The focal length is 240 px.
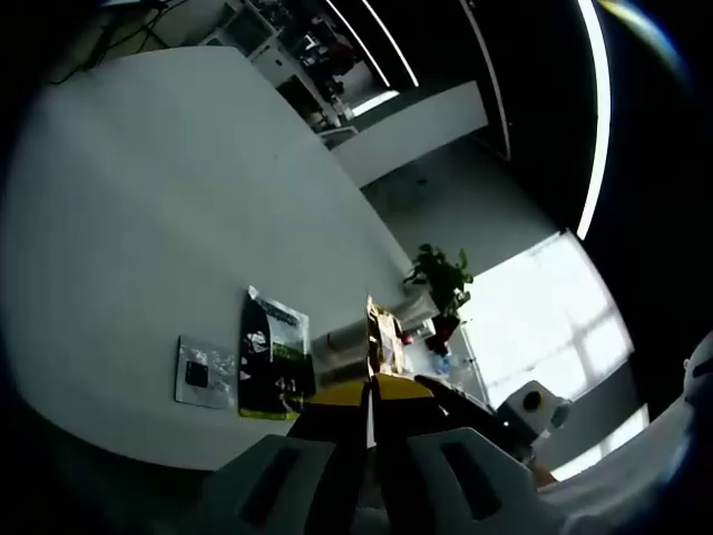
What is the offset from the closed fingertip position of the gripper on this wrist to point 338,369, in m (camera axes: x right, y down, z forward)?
(-0.030, 0.093, 0.184)

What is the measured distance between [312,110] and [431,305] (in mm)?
3678

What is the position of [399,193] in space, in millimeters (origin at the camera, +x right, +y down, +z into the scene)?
(592, -1149, 3533)

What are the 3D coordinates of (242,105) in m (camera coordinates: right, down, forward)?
(-0.310, -0.421, 0.449)

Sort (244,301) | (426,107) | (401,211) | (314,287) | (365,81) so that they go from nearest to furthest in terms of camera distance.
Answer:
(244,301) < (314,287) < (426,107) < (401,211) < (365,81)

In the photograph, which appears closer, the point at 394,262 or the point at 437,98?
the point at 394,262

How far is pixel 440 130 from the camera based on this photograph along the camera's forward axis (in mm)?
2597

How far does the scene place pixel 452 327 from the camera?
110.5 centimetres

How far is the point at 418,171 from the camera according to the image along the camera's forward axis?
355.3 centimetres

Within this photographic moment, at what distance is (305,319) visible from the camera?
0.35m

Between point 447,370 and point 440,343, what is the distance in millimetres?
143

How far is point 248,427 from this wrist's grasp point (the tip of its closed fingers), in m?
0.16

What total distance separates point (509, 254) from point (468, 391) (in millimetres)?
1577

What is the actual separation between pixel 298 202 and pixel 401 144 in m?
2.69

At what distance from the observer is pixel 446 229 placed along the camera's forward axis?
288.6cm

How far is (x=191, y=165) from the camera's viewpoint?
0.25m

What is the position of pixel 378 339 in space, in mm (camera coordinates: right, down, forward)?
(10, 42, 133)

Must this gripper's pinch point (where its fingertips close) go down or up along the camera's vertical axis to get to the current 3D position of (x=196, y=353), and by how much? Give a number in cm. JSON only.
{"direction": "down", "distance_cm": 3.1}

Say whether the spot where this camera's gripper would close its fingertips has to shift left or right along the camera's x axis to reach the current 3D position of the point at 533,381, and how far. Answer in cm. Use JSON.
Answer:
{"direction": "right", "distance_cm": 21.0}

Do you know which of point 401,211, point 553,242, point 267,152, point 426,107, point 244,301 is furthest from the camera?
point 401,211

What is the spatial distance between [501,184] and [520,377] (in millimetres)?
2488

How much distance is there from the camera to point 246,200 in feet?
1.14

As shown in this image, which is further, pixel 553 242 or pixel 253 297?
pixel 553 242

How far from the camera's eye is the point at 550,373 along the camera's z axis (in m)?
1.56

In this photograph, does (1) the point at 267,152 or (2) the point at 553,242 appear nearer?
(1) the point at 267,152

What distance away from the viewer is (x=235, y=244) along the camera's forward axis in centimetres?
28.6

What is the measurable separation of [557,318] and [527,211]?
140.0cm
